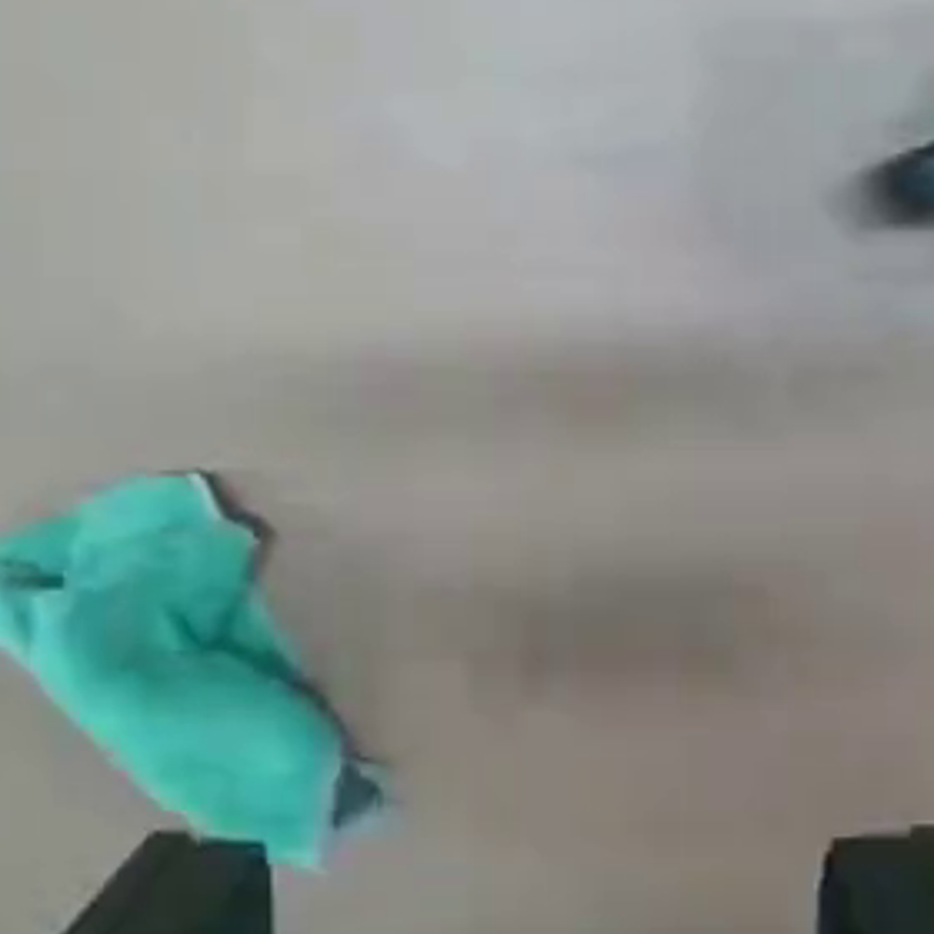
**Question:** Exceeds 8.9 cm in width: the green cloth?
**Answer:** nope

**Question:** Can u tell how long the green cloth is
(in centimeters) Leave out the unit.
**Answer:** 13.4

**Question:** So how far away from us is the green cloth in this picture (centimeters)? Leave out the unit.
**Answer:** 41.2

